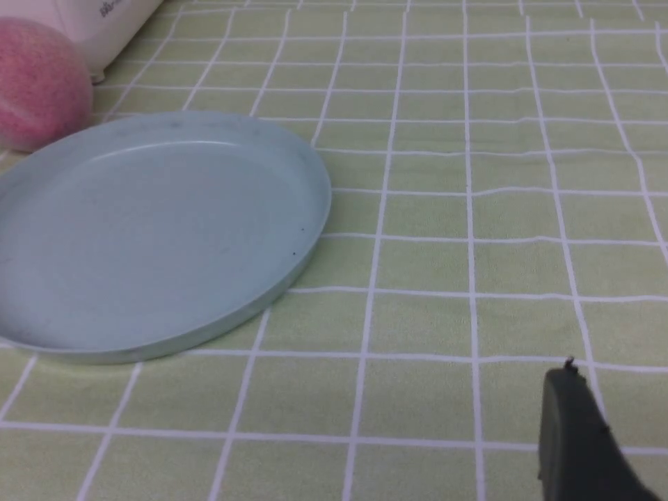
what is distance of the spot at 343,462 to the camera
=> About 23.6 centimetres.
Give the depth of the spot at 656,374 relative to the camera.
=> About 24.9 centimetres.
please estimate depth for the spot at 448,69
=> About 46.1 centimetres.
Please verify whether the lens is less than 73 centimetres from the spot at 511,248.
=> Yes.
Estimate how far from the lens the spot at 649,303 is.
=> About 27.8 centimetres.
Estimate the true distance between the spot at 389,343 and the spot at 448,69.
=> About 26.1 centimetres.
